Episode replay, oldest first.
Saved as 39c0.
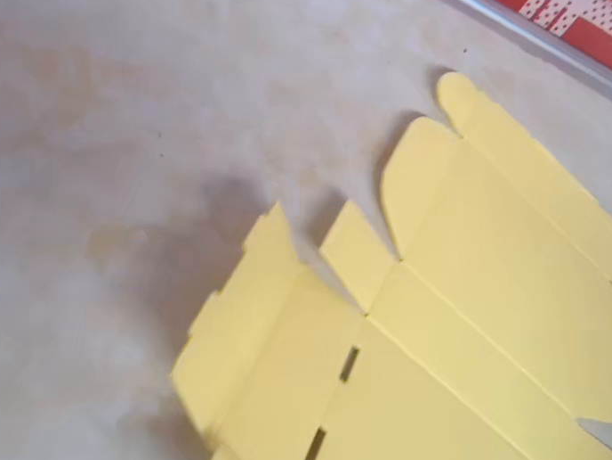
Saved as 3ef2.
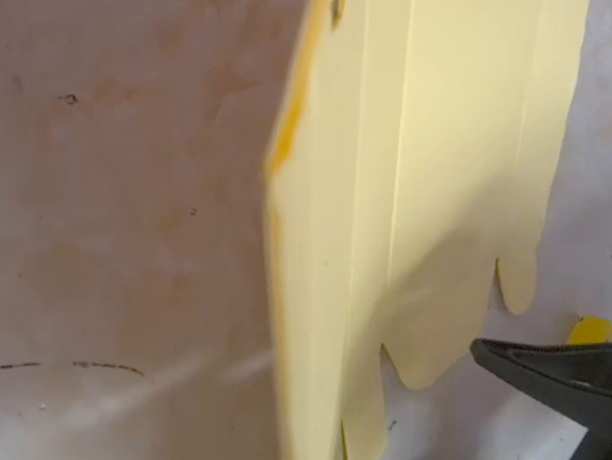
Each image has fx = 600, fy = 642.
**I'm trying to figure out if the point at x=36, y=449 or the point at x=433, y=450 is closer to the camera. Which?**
Pretty sure it's the point at x=36, y=449.

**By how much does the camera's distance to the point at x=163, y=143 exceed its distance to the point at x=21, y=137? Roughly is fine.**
It's 28 millimetres deeper.

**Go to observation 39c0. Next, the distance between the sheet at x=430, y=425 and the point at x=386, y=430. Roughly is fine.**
About 28 millimetres apart.

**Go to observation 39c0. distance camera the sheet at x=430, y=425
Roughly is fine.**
Estimated at 311 millimetres.

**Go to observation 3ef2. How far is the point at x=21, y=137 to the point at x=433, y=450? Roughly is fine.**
It's about 231 millimetres.

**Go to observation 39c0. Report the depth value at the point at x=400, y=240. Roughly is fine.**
Close to 339 millimetres.

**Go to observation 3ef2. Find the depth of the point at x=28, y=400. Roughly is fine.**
It's about 173 millimetres away.

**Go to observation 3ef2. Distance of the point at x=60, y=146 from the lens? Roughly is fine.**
It's about 175 millimetres away.

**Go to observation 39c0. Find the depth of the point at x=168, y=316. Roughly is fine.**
It's 265 millimetres away.

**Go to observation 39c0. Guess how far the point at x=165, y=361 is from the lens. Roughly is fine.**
259 millimetres or so.

